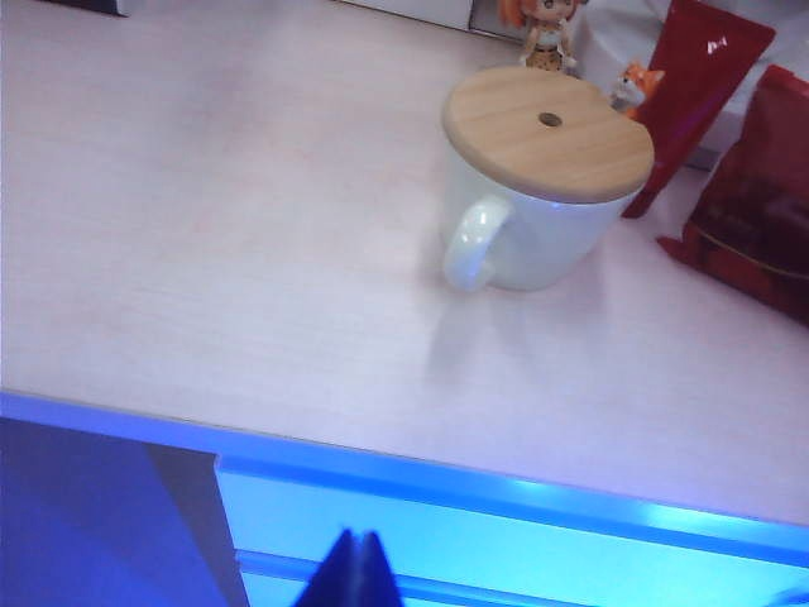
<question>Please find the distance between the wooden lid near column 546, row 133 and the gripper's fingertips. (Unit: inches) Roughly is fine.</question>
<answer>9 in</answer>
